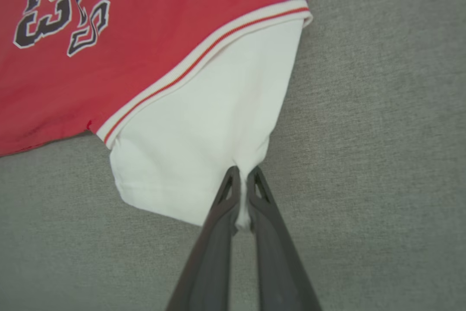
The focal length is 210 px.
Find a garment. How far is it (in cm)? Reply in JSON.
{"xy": [96, 56], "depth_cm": 17.1}
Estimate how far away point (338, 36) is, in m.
0.135
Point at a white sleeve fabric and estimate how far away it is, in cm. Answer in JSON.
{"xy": [199, 132], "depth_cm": 12.9}
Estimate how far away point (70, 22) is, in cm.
18.7
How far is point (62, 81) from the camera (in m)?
0.180
